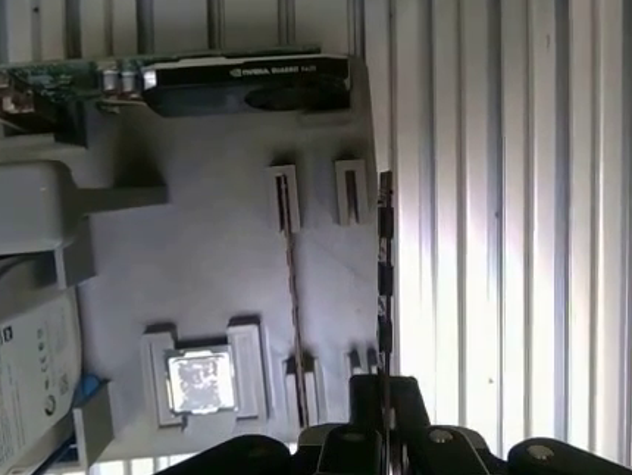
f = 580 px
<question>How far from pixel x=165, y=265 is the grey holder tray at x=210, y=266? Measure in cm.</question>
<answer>About 2.5 cm.</answer>
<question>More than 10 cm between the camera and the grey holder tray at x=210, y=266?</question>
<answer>Yep.</answer>
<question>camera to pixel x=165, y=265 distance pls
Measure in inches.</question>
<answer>About 12.7 in.</answer>
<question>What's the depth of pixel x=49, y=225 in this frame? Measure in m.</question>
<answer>About 0.186 m.</answer>
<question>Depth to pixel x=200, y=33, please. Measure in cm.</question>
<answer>About 31.7 cm.</answer>
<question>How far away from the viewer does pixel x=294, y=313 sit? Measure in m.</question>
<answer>About 0.324 m.</answer>
